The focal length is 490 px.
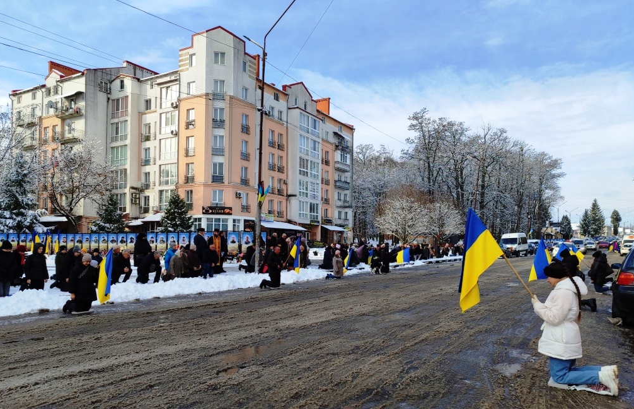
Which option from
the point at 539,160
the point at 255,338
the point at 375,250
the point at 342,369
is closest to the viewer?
the point at 342,369

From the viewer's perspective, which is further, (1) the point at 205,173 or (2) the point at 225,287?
(1) the point at 205,173

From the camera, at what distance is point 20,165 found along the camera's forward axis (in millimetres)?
40935

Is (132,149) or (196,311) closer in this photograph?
(196,311)

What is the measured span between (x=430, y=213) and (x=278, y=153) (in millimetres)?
18709

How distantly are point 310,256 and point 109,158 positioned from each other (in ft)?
84.6

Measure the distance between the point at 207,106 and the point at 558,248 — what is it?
34045 mm

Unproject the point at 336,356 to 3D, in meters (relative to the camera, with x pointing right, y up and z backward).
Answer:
(0.27, -2.12, -6.76)

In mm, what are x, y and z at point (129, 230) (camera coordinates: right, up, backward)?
(-18736, -2550, -48613)

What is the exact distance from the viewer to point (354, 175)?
7372 cm

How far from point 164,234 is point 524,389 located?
974 inches

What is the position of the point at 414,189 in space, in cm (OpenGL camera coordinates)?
(1161, 176, -5745)

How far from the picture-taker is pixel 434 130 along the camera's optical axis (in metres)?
59.3

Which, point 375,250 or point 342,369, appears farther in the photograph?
point 375,250

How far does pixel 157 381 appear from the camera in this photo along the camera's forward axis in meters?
5.59

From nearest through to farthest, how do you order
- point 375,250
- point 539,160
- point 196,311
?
1. point 196,311
2. point 375,250
3. point 539,160

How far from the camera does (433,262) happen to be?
37445mm

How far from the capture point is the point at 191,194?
152 ft

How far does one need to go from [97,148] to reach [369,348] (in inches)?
1933

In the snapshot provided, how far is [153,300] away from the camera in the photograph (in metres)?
13.4

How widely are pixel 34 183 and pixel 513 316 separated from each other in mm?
43650

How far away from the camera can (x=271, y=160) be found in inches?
2083

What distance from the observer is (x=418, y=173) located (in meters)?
62.9
